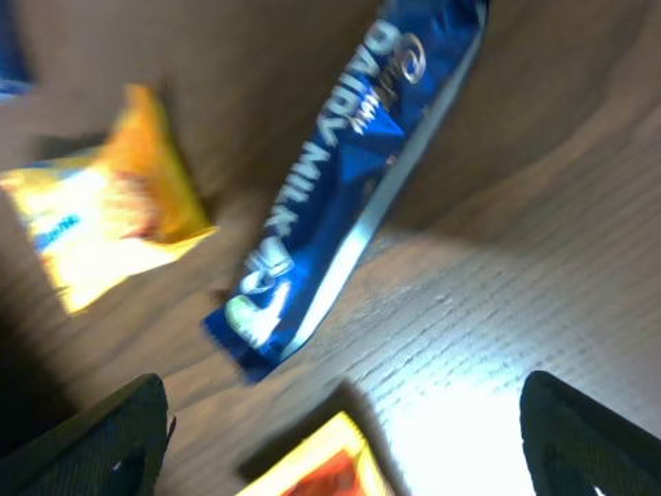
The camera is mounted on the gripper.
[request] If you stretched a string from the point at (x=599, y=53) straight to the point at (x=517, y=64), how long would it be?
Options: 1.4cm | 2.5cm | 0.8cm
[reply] 2.5cm
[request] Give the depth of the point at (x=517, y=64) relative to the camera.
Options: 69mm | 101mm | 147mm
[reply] 147mm
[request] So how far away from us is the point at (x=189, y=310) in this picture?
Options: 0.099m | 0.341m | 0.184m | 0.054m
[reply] 0.184m
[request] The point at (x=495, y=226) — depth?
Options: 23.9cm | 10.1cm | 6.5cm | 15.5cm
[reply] 15.5cm
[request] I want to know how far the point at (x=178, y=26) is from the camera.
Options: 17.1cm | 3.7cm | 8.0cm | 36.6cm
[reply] 17.1cm
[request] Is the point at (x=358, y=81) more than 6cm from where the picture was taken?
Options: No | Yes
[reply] Yes
